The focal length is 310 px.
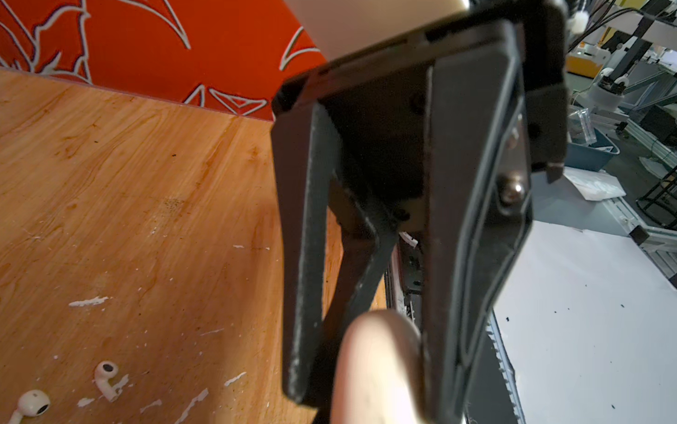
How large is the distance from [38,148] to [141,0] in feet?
0.964

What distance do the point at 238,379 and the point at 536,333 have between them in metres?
0.344

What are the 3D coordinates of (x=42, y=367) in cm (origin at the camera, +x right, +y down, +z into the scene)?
(-23.4, 11.8, 27.8)

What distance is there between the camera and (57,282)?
0.332m

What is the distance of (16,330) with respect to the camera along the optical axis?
297 millimetres

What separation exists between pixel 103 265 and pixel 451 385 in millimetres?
386

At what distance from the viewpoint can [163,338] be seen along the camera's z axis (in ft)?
0.995

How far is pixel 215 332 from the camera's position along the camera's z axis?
0.312m

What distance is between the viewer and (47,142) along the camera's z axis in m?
0.473

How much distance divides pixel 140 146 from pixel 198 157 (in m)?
0.079

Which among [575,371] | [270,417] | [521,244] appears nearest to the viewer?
[521,244]

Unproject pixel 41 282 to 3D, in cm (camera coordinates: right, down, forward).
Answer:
(-27.6, 6.3, 33.0)

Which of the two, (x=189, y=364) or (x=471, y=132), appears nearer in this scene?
(x=471, y=132)

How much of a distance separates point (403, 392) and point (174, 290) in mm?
327

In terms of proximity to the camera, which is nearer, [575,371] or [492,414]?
[492,414]

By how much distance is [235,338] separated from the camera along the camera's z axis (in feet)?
1.018

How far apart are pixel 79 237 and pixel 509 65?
43.8 cm

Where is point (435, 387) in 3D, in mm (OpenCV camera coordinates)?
(22, 38, 68)

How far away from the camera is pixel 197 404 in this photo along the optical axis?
0.879 ft

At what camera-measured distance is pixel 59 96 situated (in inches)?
21.83

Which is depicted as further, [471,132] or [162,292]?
[162,292]

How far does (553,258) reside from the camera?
0.460 meters

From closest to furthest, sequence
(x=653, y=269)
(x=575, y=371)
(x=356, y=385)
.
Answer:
(x=356, y=385) < (x=575, y=371) < (x=653, y=269)
